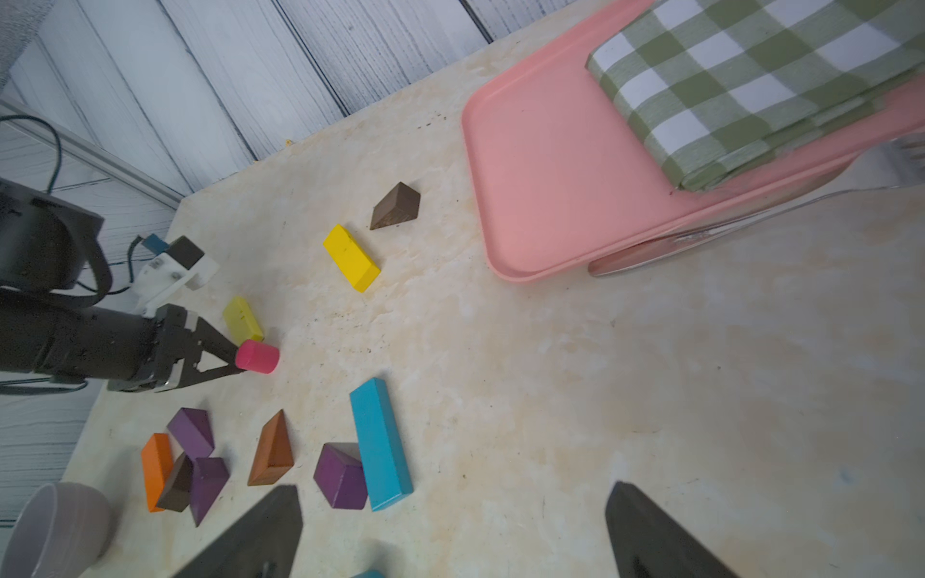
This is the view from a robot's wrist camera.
[request] If the brown block @ <274, 450> were pushed a little toward the left edge of the frame, would it get farther from the centre? Return JSON.
[reply] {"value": "yes"}
[request] What sign is the green checked napkin @ <730, 81>'s horizontal offset from centre if leftward counts as positive, negative or positive? Return JSON.
[reply] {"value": "negative"}
